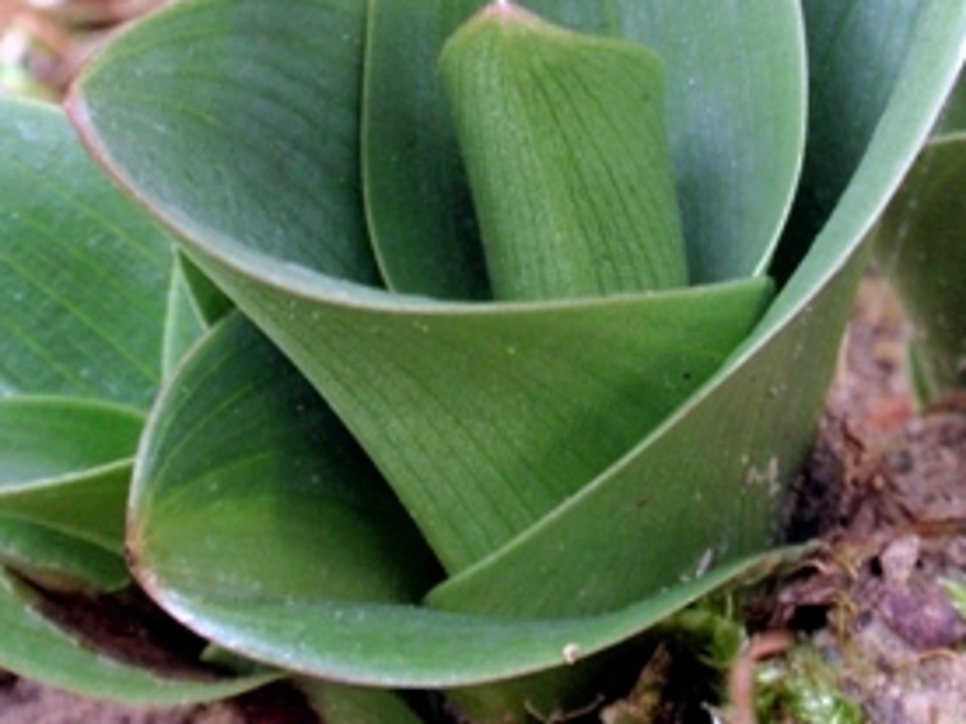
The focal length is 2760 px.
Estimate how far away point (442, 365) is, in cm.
19.6
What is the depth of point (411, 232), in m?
0.217
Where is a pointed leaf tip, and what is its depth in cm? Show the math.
Location: (565, 159)
Edges: (498, 1), (621, 288)
Size in pixels = √((621 - 498)² + (288 - 1)²) = 312 px
Real size ≈ 2.3 cm
Depth = focal length × real size / size in pixels = 2760 × 2.3 / 312 = 20.3 cm
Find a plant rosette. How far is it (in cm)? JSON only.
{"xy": [383, 215], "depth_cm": 21.5}
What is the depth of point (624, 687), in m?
0.233
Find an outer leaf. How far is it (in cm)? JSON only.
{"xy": [866, 82], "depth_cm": 21.3}
